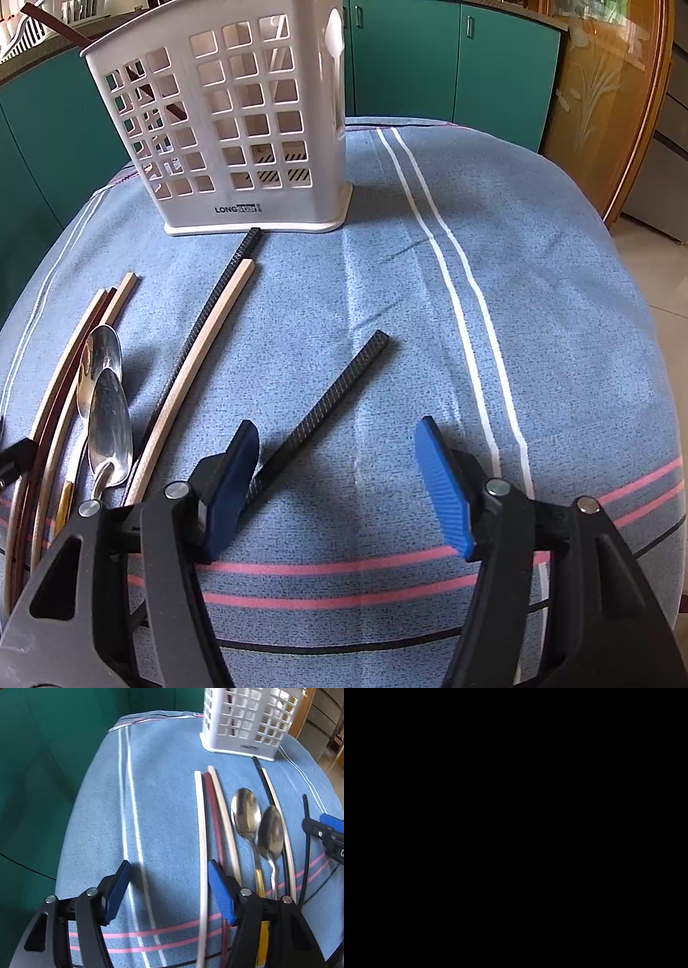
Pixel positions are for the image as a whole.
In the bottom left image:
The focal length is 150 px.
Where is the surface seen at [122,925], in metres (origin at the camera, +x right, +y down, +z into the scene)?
(-0.040, 0.080, 0.101)

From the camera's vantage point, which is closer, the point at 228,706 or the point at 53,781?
the point at 228,706

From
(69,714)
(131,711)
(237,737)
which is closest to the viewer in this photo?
(237,737)

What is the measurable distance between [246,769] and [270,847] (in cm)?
12.6

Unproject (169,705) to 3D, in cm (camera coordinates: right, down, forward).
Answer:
(-1.3, -113.9, 106.7)

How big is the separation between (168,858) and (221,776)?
12.6 cm

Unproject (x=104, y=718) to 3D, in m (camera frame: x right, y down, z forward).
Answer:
(-0.410, -0.664, 0.671)

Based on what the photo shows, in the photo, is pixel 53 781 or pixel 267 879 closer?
pixel 267 879

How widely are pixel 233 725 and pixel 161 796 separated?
147 millimetres

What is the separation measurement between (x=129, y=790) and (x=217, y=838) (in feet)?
0.362

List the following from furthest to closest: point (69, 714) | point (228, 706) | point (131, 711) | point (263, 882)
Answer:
point (131, 711), point (69, 714), point (228, 706), point (263, 882)

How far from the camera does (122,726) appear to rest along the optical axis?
24.3 centimetres

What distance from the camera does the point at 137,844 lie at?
13.6 cm

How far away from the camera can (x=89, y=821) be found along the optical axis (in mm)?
146

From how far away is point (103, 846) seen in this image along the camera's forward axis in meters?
0.134

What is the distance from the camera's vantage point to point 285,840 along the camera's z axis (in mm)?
137

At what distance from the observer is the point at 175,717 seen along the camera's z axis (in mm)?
258

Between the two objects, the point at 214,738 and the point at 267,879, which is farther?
the point at 214,738

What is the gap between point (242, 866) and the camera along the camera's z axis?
128 mm

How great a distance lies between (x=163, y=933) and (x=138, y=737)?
274 mm

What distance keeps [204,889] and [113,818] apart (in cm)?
11.1

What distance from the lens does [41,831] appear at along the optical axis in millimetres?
361

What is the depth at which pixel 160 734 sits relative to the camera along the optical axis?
0.735 ft
